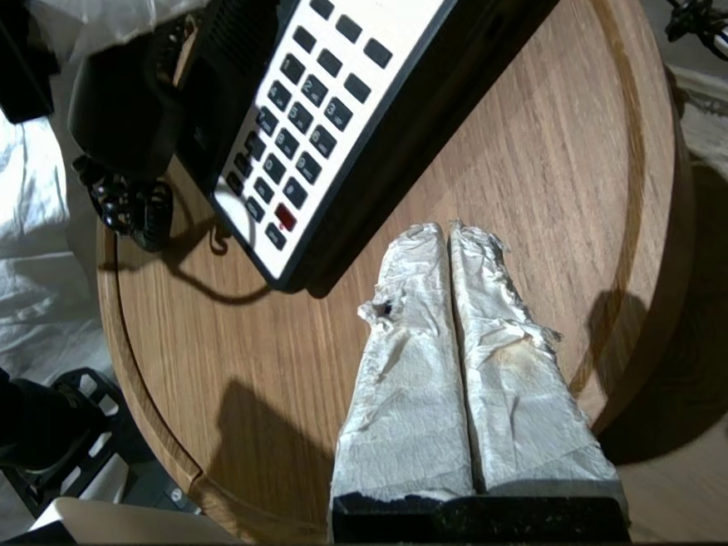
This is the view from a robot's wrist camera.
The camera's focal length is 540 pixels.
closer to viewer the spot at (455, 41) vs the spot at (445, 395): The spot at (445, 395).
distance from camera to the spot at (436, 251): 107 mm.
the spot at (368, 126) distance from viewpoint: 237 mm.
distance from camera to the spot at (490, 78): 247 mm.
